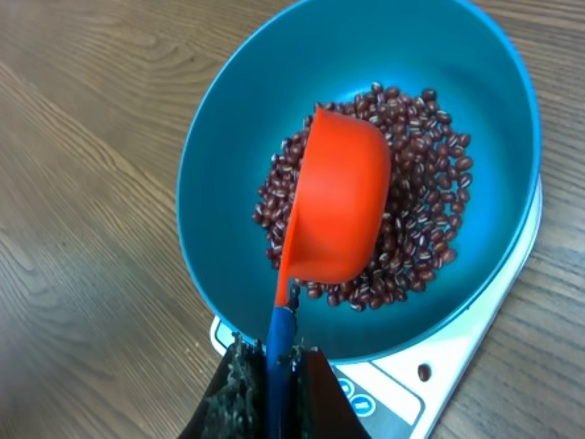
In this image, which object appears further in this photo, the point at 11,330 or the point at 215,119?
the point at 11,330

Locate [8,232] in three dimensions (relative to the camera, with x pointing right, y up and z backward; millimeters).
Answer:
(-344, -16, -513)

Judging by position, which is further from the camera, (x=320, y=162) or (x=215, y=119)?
(x=215, y=119)

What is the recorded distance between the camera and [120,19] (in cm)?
48.1

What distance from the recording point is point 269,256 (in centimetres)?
24.7

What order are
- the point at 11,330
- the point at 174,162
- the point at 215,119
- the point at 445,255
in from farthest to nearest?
the point at 11,330
the point at 174,162
the point at 215,119
the point at 445,255

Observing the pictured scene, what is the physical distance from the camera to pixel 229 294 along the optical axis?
211 mm

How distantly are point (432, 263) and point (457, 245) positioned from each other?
0.56 inches

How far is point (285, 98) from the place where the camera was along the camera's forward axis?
250 mm

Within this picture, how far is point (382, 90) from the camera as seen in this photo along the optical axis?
9.39 inches

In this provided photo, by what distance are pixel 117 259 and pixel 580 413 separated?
36.1cm

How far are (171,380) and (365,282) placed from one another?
196 millimetres

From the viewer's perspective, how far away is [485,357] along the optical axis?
227 millimetres

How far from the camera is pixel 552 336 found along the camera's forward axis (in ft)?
0.701

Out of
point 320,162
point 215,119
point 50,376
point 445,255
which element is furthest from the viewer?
point 50,376

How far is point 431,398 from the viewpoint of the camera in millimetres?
216

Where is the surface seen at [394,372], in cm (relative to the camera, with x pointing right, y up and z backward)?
(5.4, -8.0, -22.7)

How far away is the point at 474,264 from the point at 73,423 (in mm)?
379

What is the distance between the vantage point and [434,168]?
21.4 centimetres

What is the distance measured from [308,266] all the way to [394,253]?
0.087m

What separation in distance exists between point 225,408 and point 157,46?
17.42 inches

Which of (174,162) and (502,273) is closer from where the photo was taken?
(502,273)

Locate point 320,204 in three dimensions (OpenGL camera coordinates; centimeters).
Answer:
(0.9, 0.4, -13.1)
